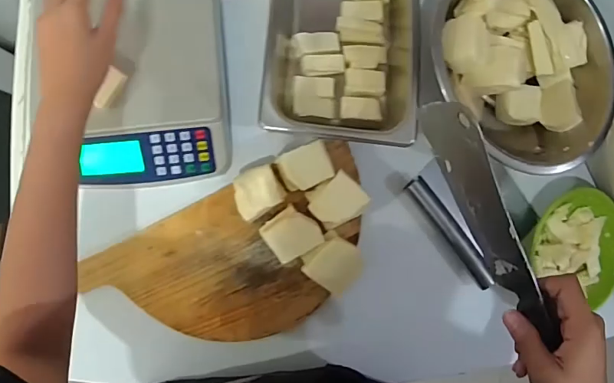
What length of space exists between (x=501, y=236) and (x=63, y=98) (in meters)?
0.335

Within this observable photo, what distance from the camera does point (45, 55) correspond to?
33.2cm

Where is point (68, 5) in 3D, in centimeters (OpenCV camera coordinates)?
(-19.5, -15.5, 33.3)

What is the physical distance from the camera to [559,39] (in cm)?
47.0

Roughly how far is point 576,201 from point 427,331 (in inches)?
11.05

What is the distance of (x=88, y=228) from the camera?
50.7 cm

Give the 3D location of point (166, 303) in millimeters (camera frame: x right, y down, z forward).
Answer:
(-149, 126, 492)

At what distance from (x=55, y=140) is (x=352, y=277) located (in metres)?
0.317

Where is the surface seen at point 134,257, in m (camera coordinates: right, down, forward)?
(-0.187, 0.076, 0.492)

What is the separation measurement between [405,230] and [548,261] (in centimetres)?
18.5

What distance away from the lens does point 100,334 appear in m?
0.492

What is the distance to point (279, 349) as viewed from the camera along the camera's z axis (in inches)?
19.71

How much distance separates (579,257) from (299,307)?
0.344m

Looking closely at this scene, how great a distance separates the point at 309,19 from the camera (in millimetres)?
514

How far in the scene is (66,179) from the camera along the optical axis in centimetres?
33.2

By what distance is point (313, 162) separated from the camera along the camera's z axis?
469 mm

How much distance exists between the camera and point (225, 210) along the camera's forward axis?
505 mm
